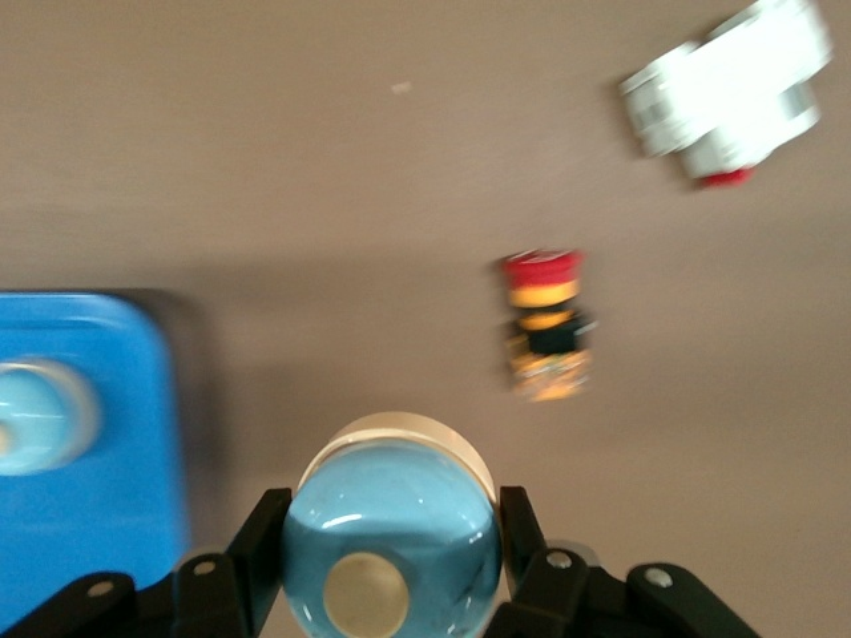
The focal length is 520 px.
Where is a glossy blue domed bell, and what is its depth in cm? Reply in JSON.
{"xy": [394, 538], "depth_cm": 11.8}
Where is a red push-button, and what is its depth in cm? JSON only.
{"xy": [547, 326], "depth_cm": 27.1}
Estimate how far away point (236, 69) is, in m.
0.268
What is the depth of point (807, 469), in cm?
32.2
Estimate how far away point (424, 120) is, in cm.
27.6
